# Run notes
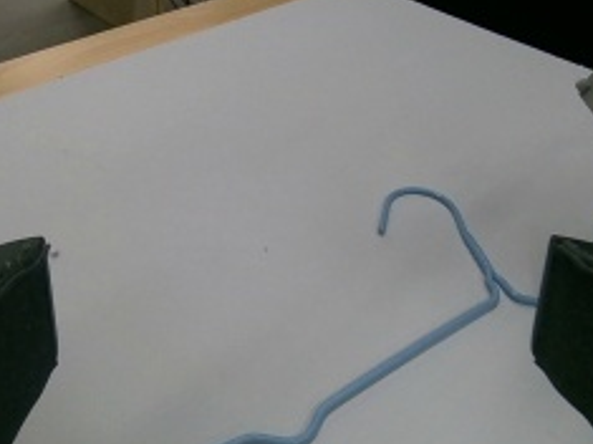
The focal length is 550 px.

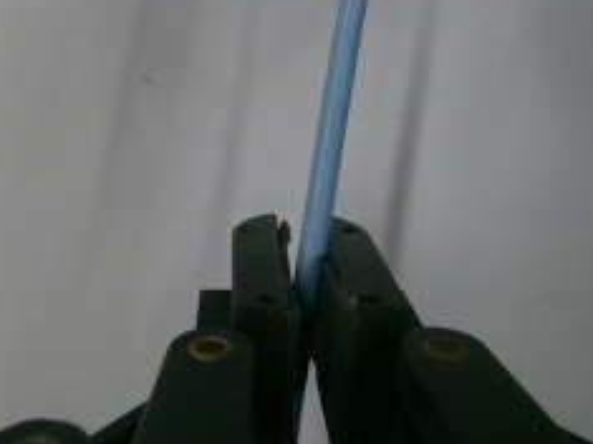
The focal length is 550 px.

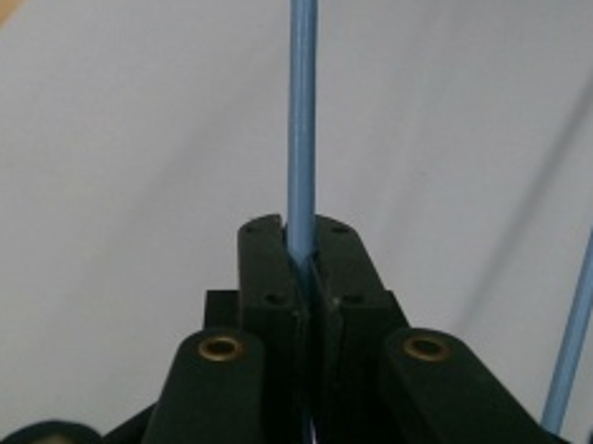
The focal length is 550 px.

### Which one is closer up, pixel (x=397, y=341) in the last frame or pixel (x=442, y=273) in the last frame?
Pixel (x=397, y=341) in the last frame.

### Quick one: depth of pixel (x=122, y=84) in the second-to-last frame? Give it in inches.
~5.8 inches.

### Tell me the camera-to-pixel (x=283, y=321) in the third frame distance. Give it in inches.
~3.1 inches.

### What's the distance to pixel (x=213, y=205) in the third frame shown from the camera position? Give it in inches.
~11.3 inches.

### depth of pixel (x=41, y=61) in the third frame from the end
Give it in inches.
~19.3 inches.

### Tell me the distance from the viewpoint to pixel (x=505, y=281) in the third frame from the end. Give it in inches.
~13.0 inches.

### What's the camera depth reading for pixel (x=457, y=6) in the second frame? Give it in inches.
~5.4 inches.

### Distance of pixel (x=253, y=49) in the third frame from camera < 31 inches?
Yes.

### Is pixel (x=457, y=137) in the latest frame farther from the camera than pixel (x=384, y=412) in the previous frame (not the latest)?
Yes.

